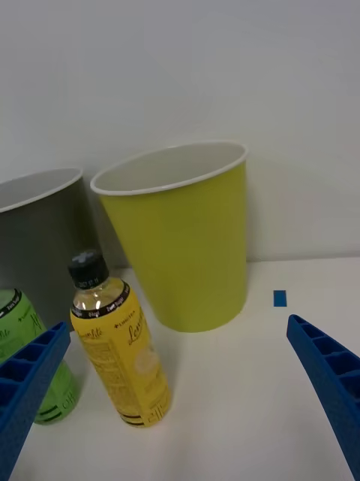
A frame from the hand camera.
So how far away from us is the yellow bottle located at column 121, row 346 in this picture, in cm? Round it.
approx. 26 cm

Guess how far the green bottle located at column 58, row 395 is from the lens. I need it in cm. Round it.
approx. 34 cm

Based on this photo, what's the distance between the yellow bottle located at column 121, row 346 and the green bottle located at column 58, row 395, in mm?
approx. 146 mm

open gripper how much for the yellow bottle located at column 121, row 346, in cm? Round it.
approx. 6 cm

